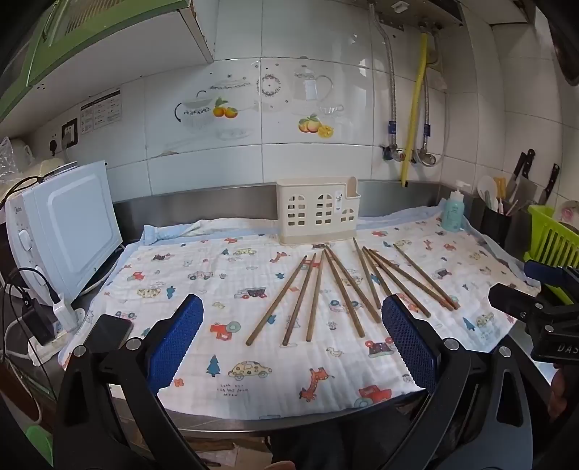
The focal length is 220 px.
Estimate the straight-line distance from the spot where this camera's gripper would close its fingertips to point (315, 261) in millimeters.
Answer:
323

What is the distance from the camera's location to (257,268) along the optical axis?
426 millimetres

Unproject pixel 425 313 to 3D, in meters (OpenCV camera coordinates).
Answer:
(0.213, 0.127, 0.293)

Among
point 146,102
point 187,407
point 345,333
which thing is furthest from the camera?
point 146,102

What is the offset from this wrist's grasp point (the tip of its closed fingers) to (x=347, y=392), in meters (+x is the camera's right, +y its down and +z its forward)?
(0.062, 0.142, 0.066)

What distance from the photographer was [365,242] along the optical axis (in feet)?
1.71

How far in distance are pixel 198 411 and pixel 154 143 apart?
610 millimetres

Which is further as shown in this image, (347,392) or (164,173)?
(164,173)

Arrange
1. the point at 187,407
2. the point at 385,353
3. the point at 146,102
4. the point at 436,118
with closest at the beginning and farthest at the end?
the point at 187,407 < the point at 385,353 < the point at 146,102 < the point at 436,118

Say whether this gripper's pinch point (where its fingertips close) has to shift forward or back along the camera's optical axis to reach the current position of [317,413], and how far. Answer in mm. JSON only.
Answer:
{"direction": "forward", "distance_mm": 46}

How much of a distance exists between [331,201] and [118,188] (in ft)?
2.01

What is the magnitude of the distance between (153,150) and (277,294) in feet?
1.66

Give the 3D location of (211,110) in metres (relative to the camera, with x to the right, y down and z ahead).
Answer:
(-0.211, -0.322, 0.489)

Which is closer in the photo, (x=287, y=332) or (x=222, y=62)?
(x=287, y=332)

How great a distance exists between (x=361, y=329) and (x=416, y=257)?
0.857 feet

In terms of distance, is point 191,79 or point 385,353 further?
point 191,79

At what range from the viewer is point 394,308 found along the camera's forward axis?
0.10 meters

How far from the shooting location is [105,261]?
0.42 metres

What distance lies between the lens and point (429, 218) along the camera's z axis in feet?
2.19

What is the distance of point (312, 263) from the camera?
437mm

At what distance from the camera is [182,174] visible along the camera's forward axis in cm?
54.4

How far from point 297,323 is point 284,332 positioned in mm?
26

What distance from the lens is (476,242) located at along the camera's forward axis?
500mm

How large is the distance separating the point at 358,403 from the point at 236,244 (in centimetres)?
42.1

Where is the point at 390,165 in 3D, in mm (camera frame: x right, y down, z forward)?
(317, -221, 648)

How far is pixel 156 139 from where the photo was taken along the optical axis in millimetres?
485

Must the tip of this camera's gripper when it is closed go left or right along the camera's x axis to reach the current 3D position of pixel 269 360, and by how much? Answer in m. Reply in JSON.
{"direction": "left", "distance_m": 0.028}
